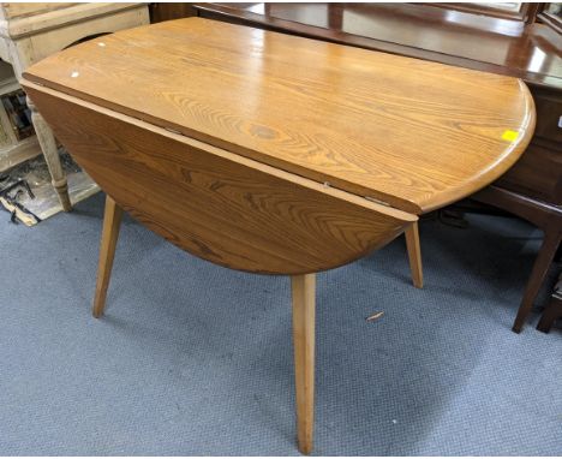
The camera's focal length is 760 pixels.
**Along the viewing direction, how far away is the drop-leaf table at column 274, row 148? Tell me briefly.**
Depth: 5.3 ft.

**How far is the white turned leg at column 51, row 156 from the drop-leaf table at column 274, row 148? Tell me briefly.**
They're about 4.1 ft apart.

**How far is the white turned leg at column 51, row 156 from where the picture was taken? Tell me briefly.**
Looks like 8.5 ft.

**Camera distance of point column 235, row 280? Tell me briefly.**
Roughly 8.1 ft.

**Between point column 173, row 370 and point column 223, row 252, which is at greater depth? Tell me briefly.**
Point column 173, row 370, it's more distant.

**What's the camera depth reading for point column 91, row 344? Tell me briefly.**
It's roughly 7.3 ft from the lens.

